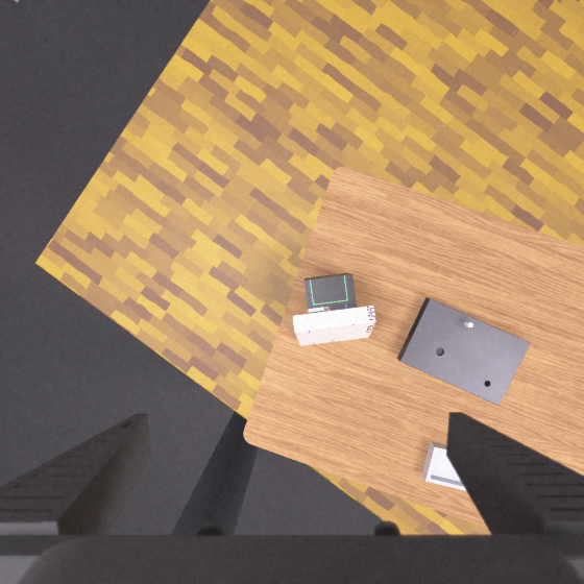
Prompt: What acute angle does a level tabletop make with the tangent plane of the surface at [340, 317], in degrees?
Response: 23°.

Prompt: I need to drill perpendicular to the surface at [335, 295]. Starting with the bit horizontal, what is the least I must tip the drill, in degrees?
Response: 90°.

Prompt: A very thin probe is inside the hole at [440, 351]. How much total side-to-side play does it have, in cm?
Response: 1.0 centimetres.

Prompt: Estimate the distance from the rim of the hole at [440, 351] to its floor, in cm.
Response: 0.6 centimetres.

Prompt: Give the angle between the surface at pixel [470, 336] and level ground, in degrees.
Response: 0°.

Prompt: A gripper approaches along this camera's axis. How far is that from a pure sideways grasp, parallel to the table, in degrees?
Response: 85°.

